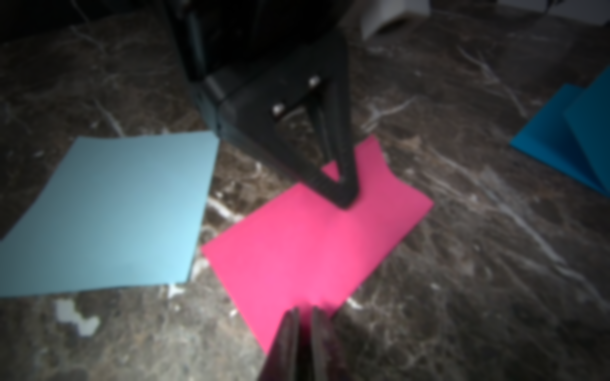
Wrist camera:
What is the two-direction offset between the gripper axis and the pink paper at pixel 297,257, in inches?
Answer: left: 0.1 in / up: 0.4 in
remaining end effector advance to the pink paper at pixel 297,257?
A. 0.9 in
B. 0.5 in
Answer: A. 0.9 in
